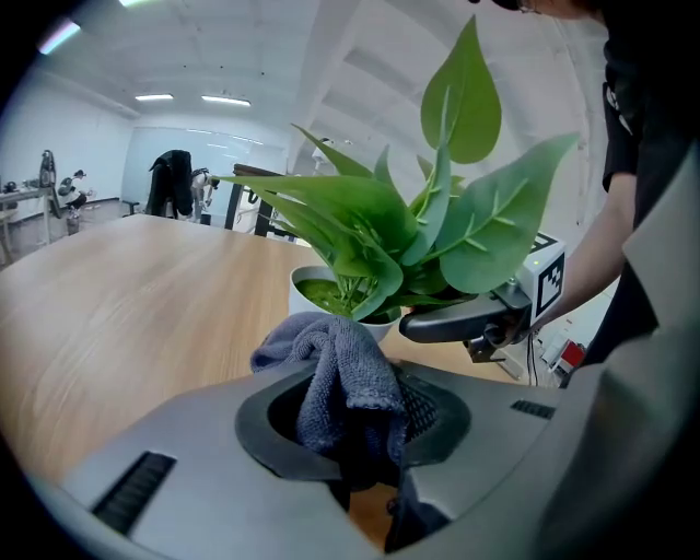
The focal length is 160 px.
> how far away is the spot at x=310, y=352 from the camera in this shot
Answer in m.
The spot at x=310, y=352 sits about 0.099 metres away.
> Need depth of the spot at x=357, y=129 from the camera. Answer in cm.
345.0 centimetres.
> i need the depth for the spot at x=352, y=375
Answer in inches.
It's roughly 2.8 inches from the lens.
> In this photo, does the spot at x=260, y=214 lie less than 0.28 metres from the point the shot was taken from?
No.
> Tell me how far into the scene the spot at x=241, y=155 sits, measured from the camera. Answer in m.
Estimated at 3.371 metres.
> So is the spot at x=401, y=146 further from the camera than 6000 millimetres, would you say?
No.
